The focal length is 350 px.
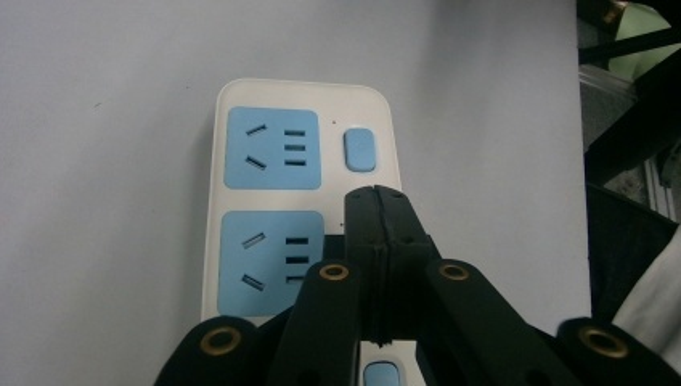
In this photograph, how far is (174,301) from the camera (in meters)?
0.132

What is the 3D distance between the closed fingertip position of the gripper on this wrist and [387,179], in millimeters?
26

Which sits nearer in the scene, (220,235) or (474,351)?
(474,351)

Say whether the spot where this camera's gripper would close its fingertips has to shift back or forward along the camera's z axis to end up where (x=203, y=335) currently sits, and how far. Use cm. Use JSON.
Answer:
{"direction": "back", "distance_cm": 5.8}

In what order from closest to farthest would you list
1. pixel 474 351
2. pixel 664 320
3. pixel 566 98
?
pixel 474 351
pixel 566 98
pixel 664 320

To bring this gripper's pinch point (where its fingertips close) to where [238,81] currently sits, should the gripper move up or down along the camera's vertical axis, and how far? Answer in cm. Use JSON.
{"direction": "up", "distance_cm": 5.2}

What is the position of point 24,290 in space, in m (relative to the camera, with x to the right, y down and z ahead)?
(-0.114, 0.035, 0.125)

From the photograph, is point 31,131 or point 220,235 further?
point 31,131

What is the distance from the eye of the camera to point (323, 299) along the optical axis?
0.197ft

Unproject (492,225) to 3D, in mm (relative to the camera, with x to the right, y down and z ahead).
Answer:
(74, 16, 169)

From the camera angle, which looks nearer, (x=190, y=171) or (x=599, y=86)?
(x=190, y=171)

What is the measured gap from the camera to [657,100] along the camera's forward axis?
0.342 metres

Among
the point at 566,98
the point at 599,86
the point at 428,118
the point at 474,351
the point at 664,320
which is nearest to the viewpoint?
the point at 474,351

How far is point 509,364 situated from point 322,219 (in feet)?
0.273

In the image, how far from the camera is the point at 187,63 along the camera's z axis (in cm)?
17.1

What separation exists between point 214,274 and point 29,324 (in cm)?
7.3

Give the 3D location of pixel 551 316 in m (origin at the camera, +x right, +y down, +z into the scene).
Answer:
(0.096, 0.056, 0.157)

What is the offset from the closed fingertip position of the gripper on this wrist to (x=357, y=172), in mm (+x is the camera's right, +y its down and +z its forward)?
(-3, -15, 19)

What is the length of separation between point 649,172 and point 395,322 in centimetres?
130.9

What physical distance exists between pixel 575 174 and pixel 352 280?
0.179 m

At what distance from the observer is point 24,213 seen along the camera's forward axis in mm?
134

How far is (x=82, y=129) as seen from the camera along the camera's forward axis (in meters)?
0.149

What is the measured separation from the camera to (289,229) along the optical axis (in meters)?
0.119

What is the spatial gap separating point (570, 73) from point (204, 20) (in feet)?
0.723

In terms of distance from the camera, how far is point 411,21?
0.209 m

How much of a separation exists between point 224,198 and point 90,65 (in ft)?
0.351

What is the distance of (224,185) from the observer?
12.1 cm
